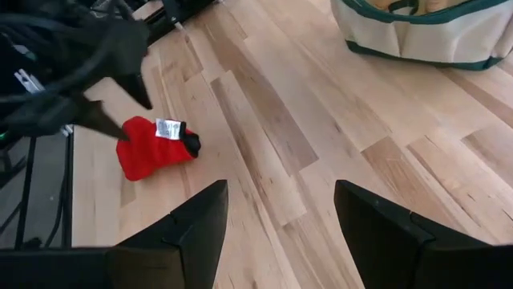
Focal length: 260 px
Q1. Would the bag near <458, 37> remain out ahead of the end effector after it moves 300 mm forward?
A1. nope

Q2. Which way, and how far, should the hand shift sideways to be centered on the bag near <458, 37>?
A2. Measured sideways from the fingers, the position of the bag near <458, 37> is 18.0 cm to the right.

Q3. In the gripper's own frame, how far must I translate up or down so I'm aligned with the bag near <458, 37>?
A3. For the arm to point straight at the bag near <458, 37>, its up/down shift in the gripper's own frame is 6.5 cm up.

